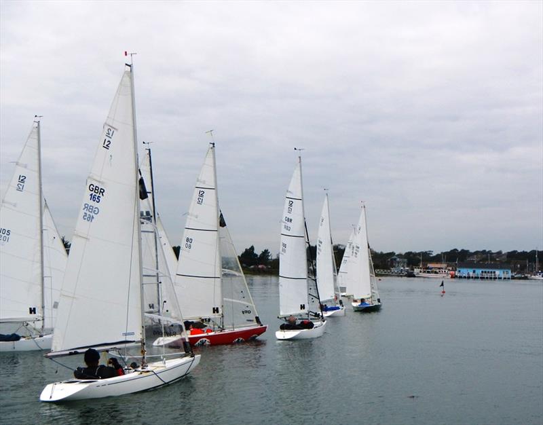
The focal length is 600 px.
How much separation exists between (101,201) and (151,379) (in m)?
6.64

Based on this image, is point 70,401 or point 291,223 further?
point 291,223

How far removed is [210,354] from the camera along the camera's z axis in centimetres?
3083

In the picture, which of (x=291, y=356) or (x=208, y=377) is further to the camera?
(x=291, y=356)

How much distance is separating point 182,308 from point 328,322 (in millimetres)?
17220

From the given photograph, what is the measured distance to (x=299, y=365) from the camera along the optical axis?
28953 millimetres

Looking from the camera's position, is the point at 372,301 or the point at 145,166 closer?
the point at 145,166

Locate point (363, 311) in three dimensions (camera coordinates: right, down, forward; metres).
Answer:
(9.20, 9.88, 59.56)

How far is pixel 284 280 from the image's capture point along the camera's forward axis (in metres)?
39.2

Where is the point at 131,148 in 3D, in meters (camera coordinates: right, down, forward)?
(-4.97, -2.27, 21.11)

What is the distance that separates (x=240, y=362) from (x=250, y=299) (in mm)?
7195

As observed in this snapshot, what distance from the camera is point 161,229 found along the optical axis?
134ft

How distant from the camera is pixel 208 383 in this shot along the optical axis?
80.2 ft

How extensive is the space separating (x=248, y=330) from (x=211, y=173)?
9.53 meters

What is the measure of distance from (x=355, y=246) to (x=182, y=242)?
103ft

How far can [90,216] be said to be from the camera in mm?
20953

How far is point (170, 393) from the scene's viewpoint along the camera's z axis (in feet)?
72.3

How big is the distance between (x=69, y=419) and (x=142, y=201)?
8.63 metres

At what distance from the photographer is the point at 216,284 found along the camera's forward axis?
34719 mm

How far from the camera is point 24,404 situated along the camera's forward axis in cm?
2069

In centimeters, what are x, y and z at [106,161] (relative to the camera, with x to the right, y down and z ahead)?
(-577, -180, 2086)

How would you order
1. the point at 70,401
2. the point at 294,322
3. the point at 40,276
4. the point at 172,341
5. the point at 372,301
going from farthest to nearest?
the point at 372,301 > the point at 294,322 > the point at 40,276 > the point at 172,341 > the point at 70,401

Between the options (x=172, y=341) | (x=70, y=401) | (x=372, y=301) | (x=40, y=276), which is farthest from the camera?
(x=372, y=301)
